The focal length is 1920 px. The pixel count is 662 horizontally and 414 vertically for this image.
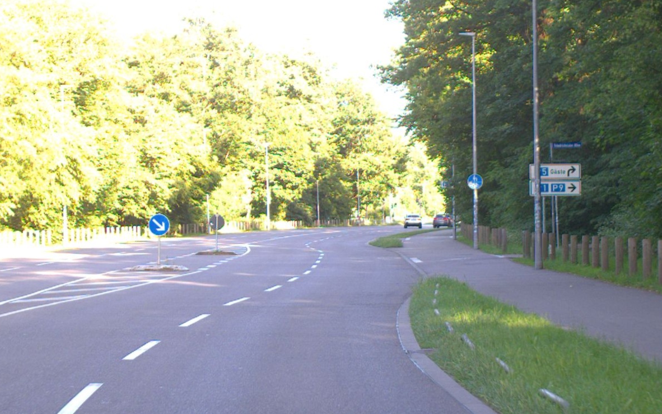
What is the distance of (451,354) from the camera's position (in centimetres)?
2066

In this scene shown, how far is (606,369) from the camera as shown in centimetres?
1637

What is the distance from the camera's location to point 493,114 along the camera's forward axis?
254 ft

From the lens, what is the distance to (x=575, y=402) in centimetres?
1380

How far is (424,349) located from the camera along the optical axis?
2209cm

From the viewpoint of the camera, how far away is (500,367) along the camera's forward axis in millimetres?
16748

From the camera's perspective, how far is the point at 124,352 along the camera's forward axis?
21560 millimetres

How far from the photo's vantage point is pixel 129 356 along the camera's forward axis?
816 inches

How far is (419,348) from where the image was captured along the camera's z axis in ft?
73.1
